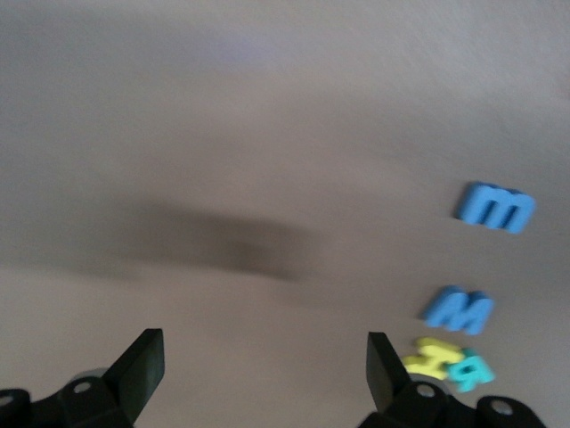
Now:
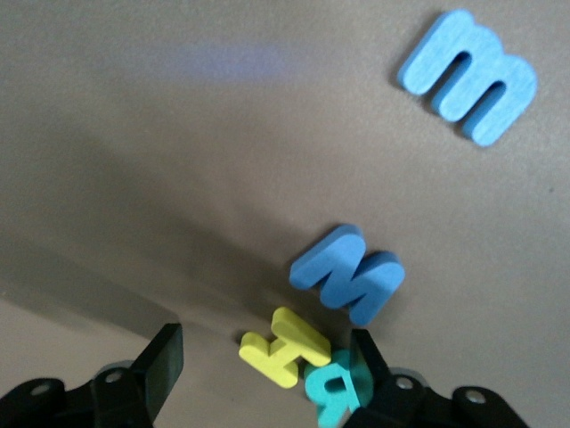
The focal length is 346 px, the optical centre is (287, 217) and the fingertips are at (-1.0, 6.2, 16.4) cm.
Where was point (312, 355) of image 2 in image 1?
[449, 358]
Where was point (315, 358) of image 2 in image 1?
[452, 358]
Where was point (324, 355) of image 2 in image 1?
[458, 355]
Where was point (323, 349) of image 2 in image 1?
[456, 352]
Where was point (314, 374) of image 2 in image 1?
[455, 367]
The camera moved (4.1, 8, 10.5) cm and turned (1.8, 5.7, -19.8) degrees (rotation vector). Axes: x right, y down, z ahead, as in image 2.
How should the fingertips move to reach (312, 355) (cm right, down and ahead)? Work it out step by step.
In image 1: (449, 358)
Lens distortion: small
Corrected for the turn = (449, 358) rotated by (-1.8, -5.7, 19.8) degrees = (354, 406)
Parallax in y = 406 - 355 = 51 px
Pixels from centre = 406 - 217 = 189 px
Depth = (focal length · move down - pixels from centre · move ahead) / parallax = (346 · 8 - 189 · 10.5) / 51 = (2768 - 1984.5) / 51 = 783.5 / 51 = 15.4 cm
Right of the camera = (x - centre x) · depth / focal length = (312 - 287) · 15.4 / 346 = 1.1 cm
Down from the camera = (y - centre y) · depth / focal length = (355 - 217) · 15.4 / 346 = 6.1 cm
From the fingertips = (right, down, depth) - fingertips = (1.1, 6.1, 15.4) - (-1.0, 6.2, 16.4) = (2.1, -0.1, -1.0) cm
If I closed now, would that point be between the fingertips? maybe
